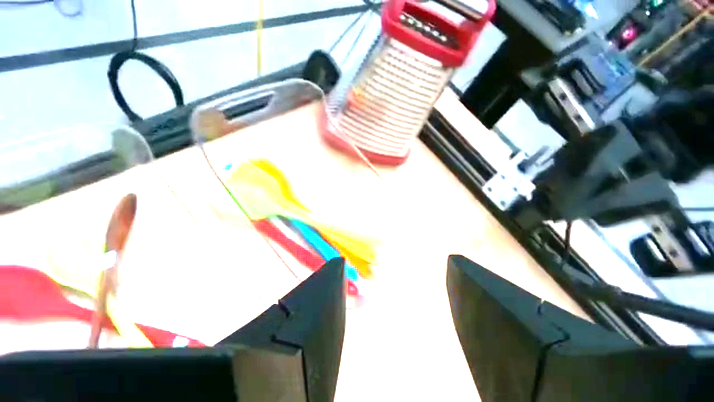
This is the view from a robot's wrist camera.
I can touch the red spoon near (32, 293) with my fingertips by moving 28.4cm left, 11.6cm down and 15.8cm forward.
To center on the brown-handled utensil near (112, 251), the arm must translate left.
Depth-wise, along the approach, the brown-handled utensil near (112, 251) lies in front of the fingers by 19.1cm.
